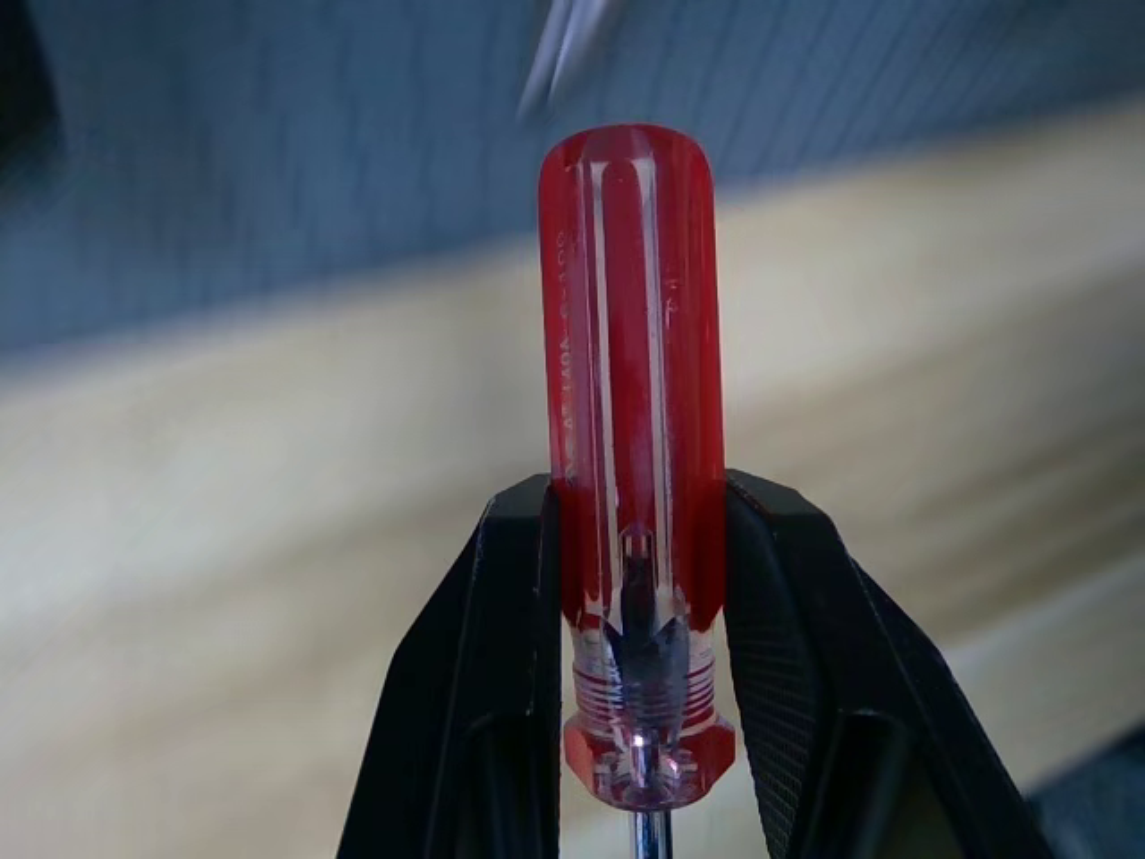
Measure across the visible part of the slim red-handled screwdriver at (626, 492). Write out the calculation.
Actual span ≈ 2.2 cm
Opposite edges: (558, 495), (723, 488)
Span in the image = √((723 − 558)² + (495 − 488)²) = 165 px
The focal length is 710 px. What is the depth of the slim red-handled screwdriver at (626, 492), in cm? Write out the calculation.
Depth = focal length × actual span / span in the image = 710 × 2.2 / 165 = 9.5 cm
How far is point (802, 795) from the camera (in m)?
0.066
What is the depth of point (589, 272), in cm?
9.1
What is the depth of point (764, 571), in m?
0.078
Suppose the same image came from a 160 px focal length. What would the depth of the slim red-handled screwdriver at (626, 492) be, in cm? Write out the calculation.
Depth = focal length × actual span / span in the image = 160 × 2.2 / 165 = 2.1 cm
